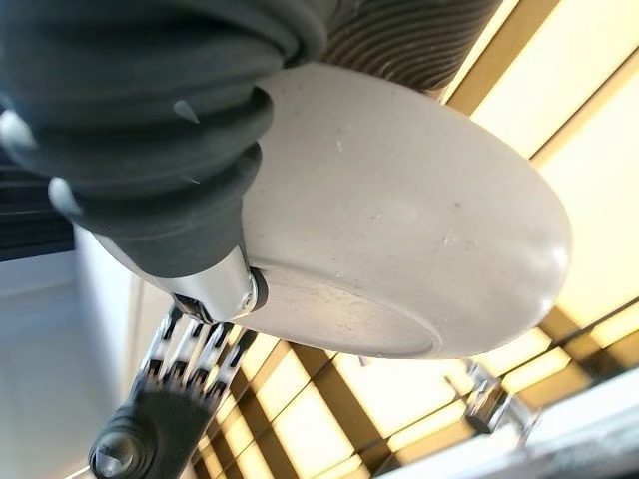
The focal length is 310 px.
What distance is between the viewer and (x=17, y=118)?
0.189ft

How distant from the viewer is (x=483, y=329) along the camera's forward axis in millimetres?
115

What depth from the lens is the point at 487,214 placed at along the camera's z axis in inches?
3.45

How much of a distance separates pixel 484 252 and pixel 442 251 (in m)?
0.012

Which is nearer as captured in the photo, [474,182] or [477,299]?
[474,182]

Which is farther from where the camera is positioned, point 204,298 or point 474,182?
point 204,298

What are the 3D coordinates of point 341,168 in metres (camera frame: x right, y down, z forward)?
(0.010, -0.023, 0.084)

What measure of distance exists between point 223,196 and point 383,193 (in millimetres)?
42

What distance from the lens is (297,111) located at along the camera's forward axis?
0.080 m

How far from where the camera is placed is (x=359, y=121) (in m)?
0.081

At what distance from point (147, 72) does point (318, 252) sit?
0.214 feet

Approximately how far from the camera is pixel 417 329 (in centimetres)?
18.9

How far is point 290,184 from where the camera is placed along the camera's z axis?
0.086 m

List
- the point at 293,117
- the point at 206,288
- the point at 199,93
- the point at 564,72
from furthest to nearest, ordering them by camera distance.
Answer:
the point at 564,72 → the point at 206,288 → the point at 293,117 → the point at 199,93

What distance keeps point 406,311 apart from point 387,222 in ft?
0.124

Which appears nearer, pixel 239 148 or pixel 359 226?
pixel 239 148

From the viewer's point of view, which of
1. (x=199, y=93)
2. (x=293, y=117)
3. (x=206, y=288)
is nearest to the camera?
(x=199, y=93)

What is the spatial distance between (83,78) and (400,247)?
0.090 metres

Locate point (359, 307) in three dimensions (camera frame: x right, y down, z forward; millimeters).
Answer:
(35, 33, 196)

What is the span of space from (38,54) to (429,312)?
0.118 metres

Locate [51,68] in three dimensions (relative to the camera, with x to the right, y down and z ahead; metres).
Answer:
(-0.039, -0.029, 0.048)

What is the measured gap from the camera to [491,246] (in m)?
0.095

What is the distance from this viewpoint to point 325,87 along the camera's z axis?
3.05 inches
